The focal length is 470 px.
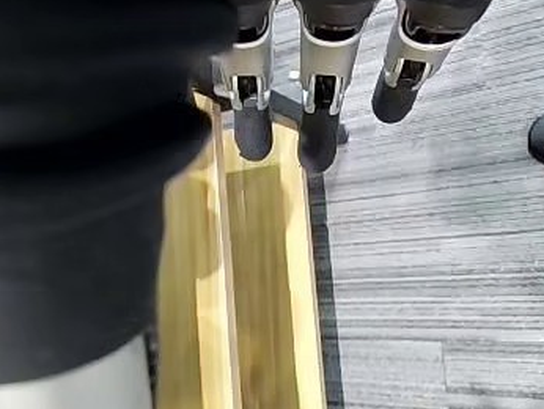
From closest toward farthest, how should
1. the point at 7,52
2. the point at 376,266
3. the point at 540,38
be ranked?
1. the point at 7,52
2. the point at 540,38
3. the point at 376,266

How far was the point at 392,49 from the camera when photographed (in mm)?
142

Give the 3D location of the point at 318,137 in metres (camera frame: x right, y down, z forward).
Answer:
(0.018, -0.026, 0.184)

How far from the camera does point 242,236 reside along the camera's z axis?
1.854 ft

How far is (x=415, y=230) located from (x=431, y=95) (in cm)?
17.2

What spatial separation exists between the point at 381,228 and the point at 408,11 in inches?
20.36

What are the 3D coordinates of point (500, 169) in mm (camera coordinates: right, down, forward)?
(269, -42, 544)

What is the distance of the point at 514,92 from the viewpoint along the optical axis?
537 mm

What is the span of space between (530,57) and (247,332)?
1.504 ft

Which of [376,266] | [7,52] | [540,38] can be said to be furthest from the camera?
[376,266]

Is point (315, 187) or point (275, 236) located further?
point (315, 187)

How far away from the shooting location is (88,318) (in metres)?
0.058

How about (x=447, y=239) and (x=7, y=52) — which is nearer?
(x=7, y=52)

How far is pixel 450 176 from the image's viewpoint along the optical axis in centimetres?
57.2

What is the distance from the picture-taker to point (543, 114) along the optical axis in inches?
20.59

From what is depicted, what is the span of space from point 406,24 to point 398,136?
1.637 ft

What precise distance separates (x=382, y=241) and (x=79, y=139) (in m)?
0.589

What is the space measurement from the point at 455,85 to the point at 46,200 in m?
0.595

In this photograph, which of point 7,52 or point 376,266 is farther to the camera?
point 376,266

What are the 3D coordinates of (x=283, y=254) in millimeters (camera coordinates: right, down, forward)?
(15, 59, 570)

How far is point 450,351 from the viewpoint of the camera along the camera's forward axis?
1.872 feet

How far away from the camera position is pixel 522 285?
1.751 feet

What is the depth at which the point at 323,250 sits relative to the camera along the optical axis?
2.154 feet
